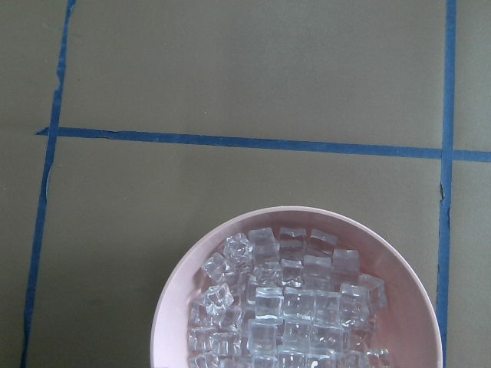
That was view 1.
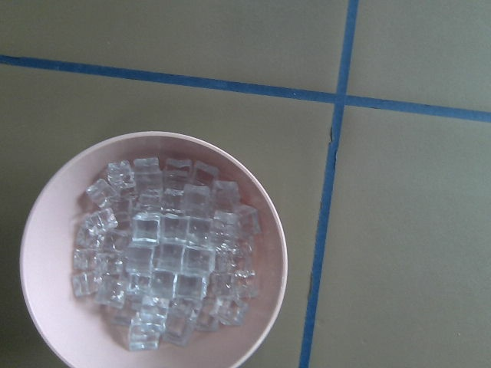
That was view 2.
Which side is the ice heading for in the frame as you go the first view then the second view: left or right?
Left.
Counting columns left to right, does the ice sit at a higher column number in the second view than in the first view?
No.
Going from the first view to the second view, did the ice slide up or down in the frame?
Up.
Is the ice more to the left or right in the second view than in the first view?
Left.
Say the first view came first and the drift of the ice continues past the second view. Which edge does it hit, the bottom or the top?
The top.
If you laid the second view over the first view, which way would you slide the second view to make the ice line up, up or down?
Down.
